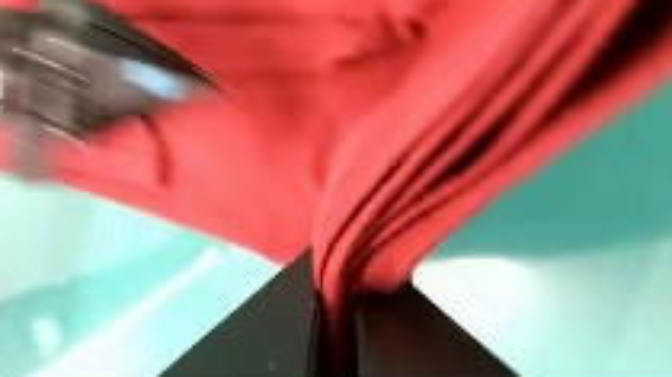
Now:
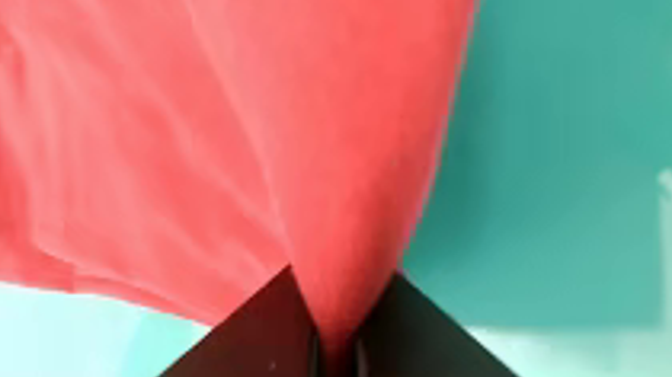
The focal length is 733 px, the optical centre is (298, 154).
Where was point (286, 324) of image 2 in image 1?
on the gripper
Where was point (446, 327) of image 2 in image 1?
on the gripper
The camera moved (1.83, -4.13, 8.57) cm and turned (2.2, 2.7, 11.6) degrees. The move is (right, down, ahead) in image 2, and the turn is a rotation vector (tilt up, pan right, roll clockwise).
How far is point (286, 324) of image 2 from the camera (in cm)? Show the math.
In image 1: it moves with the camera, so can't triangulate
Depth by eye: about 12.2 cm
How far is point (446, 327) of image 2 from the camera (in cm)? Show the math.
In image 1: it moves with the camera, so can't triangulate
Depth by eye: about 11.9 cm
